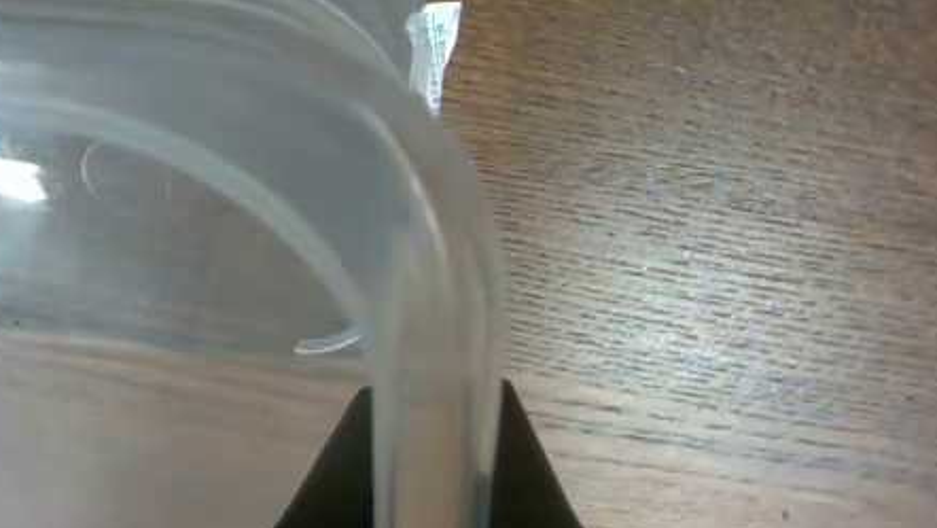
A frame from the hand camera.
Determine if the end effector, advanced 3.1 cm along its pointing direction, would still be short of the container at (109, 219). Yes
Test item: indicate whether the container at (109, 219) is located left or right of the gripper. Should be left.
